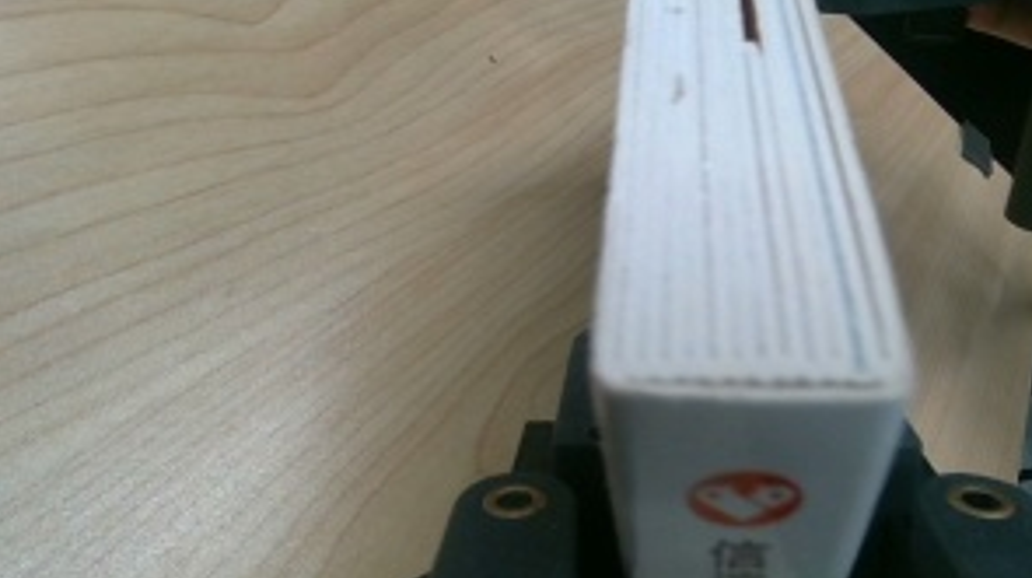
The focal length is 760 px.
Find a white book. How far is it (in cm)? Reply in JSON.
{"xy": [753, 352], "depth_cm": 4.9}
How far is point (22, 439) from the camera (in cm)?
11.5
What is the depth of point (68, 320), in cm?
12.7
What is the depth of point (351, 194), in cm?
17.5
